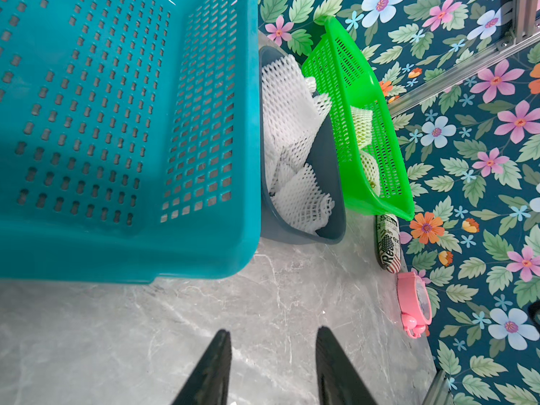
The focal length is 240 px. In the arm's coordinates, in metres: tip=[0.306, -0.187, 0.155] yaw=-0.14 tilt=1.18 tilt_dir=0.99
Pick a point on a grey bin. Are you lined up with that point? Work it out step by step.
Grey bin: pixel (333, 160)
Where the gripper would land if lowered straight down: (140, 346)
Offset right in the picture ≈ 0.195 m
Offset up in the picture ≈ 0.238 m
Picture right, in the arm's axes = (cos(yaw), sin(yaw)) = (cos(-0.14), sin(-0.14)) = (0.990, -0.140)
Picture up, in the arm's axes = (-sin(yaw), cos(yaw)) = (0.140, 0.990)
Move = offset right × picture right + offset up × picture up = 0.195 × (0.990, -0.140) + 0.238 × (0.140, 0.990) = (0.226, 0.208) m
Target = tip + move = (0.306, -0.187) + (0.226, 0.208) = (0.532, 0.021) m
Distance to move = √(0.226² + 0.208²) = 0.307 m
Lined up (within 0.02 m)? 0.307 ≥ 0.02, so no
